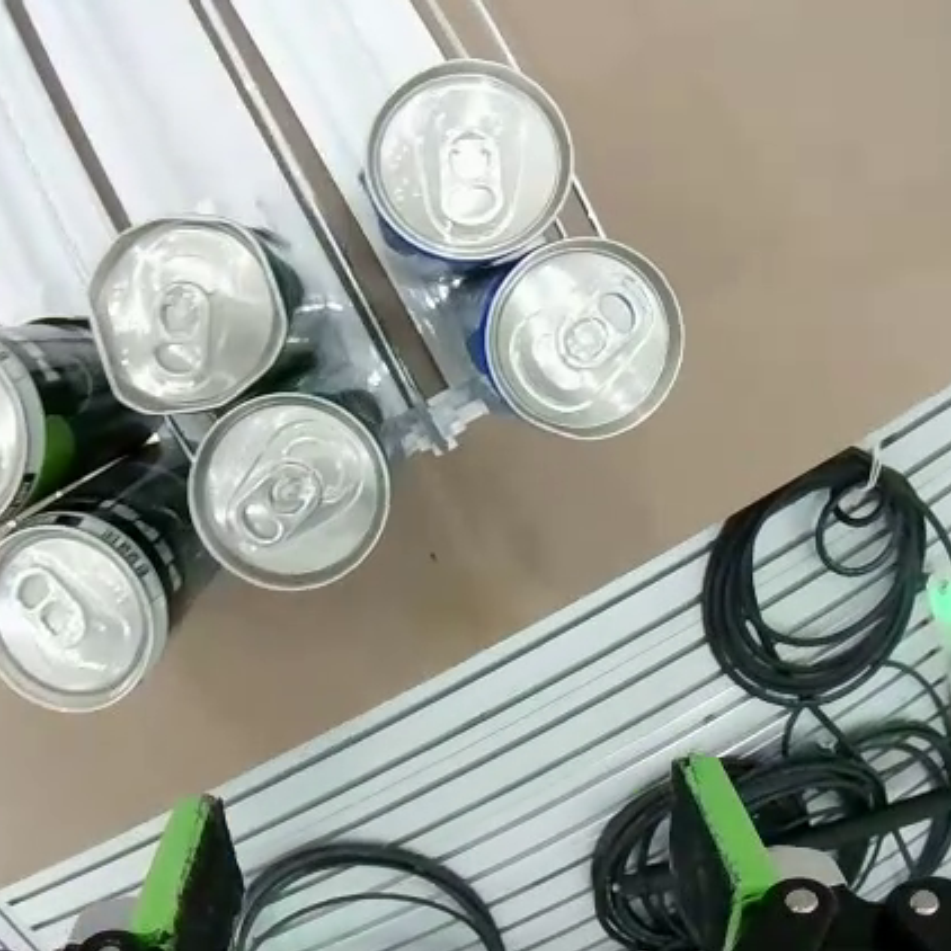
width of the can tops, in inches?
2.0 inches
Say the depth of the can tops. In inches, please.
7.9 inches
